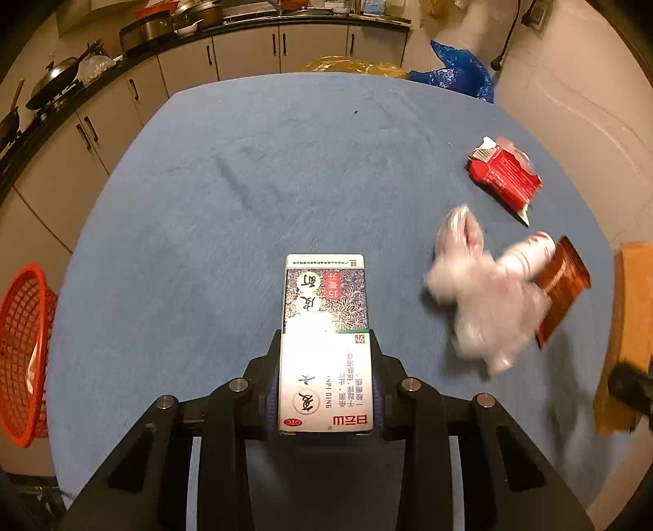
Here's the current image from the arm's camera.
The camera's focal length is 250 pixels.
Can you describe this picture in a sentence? A black gripper reaches over a blue-covered table holding an upright box with Chinese writing, a few snack-like packets and a clear plastic bag, with kitchen cabinets and a red basket in the background.
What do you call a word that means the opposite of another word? It is called an antonym.
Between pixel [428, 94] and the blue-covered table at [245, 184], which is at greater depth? pixel [428, 94]
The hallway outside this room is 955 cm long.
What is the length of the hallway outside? 955 cm
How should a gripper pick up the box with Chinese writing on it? Gently by its sides, without crushing it.
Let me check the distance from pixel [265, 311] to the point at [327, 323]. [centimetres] 5.2
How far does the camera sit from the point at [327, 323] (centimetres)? 9.5
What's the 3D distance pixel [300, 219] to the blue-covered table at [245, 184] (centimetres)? 6.0
